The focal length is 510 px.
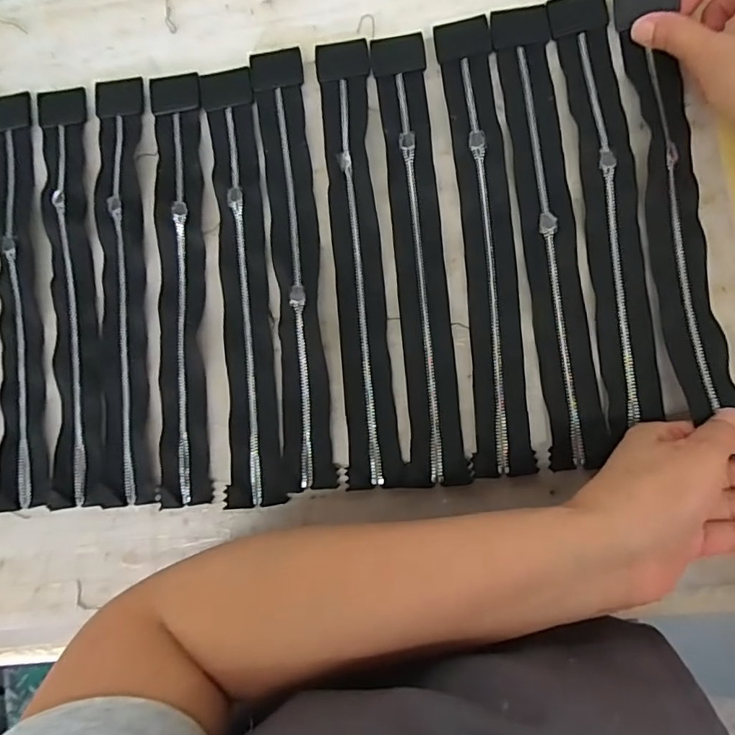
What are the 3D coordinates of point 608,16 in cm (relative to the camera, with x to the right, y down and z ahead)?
(15.2, -22.1, 31.4)

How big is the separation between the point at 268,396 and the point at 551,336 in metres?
0.181

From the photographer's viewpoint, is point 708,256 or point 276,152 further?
point 276,152

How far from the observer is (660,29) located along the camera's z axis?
0.294 metres

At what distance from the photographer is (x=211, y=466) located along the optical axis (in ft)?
1.108

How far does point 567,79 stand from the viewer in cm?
31.8

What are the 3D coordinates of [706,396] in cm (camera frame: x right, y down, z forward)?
(18.7, 1.6, 27.5)

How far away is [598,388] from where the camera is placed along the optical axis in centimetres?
29.7

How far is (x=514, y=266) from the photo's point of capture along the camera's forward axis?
315 mm

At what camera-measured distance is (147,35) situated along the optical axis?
1.225ft

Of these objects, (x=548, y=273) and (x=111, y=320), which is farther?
(x=111, y=320)

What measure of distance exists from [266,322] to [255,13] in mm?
219

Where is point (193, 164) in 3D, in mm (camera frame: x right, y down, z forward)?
(-119, -140, 358)

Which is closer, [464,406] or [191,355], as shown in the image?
[464,406]

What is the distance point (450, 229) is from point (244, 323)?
147 millimetres

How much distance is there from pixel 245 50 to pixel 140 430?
0.268m

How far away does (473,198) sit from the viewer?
322 millimetres

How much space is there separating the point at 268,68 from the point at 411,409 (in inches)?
9.89

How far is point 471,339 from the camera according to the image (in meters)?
0.315

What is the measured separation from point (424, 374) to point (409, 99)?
18.1cm

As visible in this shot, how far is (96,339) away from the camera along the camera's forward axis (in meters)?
0.360
